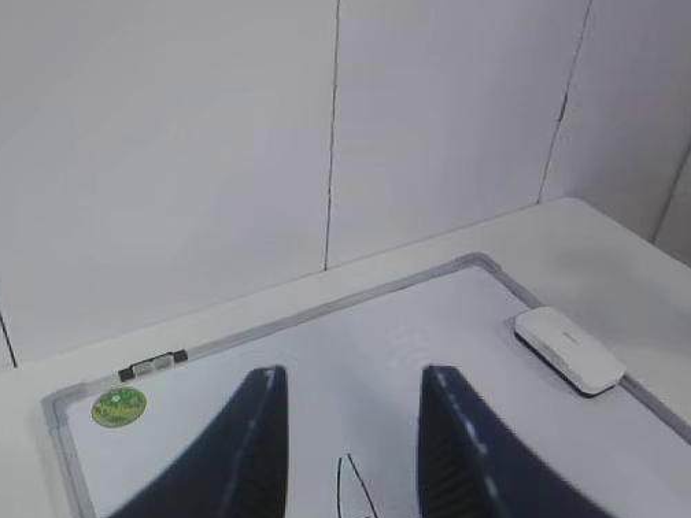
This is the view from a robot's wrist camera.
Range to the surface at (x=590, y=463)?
27.5 inches
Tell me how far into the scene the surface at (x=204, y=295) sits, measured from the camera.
33.7 inches
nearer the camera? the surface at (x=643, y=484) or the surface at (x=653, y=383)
The surface at (x=643, y=484)
